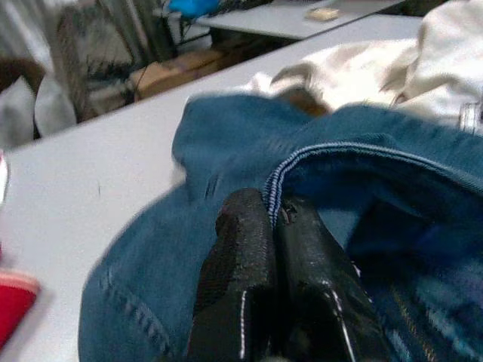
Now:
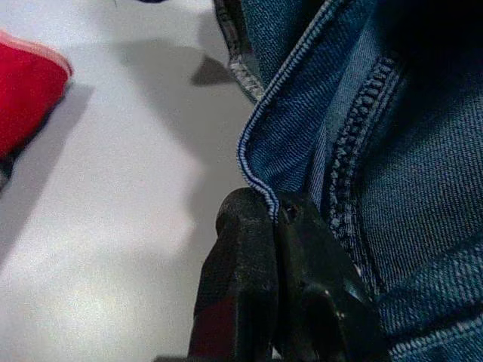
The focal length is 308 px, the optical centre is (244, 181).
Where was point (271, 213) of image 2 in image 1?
on the gripper
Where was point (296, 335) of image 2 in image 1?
on the gripper
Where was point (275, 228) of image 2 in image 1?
on the gripper
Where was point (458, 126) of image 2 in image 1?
out of view
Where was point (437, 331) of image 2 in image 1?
on the gripper
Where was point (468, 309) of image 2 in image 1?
on the gripper
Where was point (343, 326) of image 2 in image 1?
on the gripper
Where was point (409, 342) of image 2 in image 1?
on the gripper
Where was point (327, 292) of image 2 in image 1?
on the gripper
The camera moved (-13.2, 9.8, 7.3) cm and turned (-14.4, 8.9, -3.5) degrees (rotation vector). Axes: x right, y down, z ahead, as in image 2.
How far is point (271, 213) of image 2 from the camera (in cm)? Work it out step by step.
In image 1: it moves with the camera, so can't triangulate
Estimated depth ≈ 8.0 cm
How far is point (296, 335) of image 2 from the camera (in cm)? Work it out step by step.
In image 1: it moves with the camera, so can't triangulate
Estimated depth ≈ 6.0 cm
